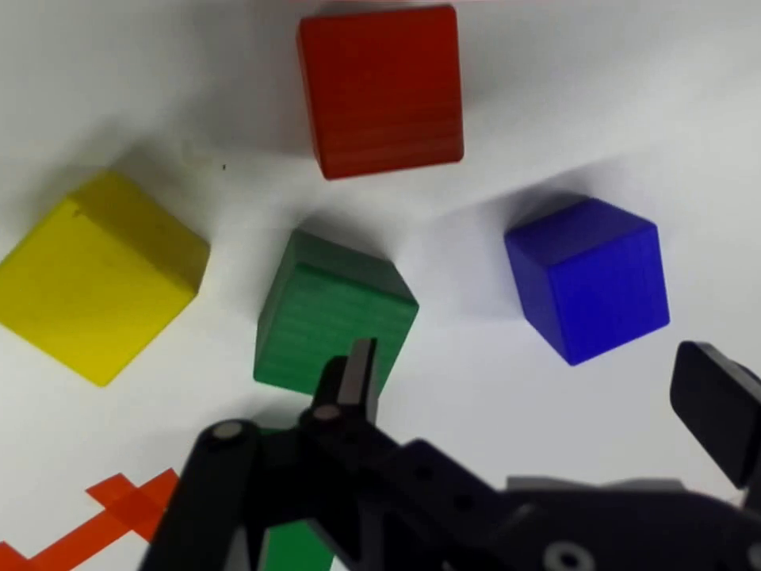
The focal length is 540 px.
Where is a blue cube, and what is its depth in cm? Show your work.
Position in the image: (606, 290)
Edges: (521, 306), (659, 249)
Size in the image = sqrt((659 - 521)**2 + (306 - 249)**2) = 149 px
Actual size ~ 6.7 cm
Distance from the camera = focal length * actual size / size in the image = 540 * 6.7 / 149 = 24.3 cm
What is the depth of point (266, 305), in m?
0.236
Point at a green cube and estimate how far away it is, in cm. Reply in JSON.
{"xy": [334, 326], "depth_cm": 20.1}
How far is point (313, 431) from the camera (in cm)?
10.9
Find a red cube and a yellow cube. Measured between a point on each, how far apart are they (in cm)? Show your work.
Red cube: at (390, 90), depth ~ 17.6 cm
Yellow cube: at (84, 290), depth ~ 17.6 cm
Gap in the image plane ~ 11.9 cm
Depth gap = 17.6 - 17.6 = 0.0 cm
Total distance = sqrt(gap in the image plane**2 + depth gap**2) = sqrt(11.9**2 + 0.0**2) = 11.9 cm
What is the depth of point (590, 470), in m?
0.330
